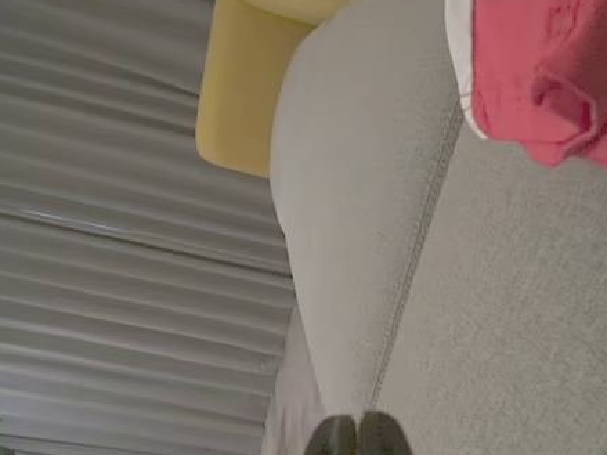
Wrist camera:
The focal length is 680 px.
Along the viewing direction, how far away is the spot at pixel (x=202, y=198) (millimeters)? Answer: 3921 millimeters
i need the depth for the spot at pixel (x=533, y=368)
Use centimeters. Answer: 23.6 centimeters
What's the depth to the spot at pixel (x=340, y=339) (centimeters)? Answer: 71.5 centimeters
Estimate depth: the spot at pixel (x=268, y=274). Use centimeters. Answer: 402.8 centimeters
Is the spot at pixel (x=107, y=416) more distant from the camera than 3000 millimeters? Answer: yep
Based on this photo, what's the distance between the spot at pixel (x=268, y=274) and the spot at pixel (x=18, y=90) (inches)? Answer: 61.7 inches
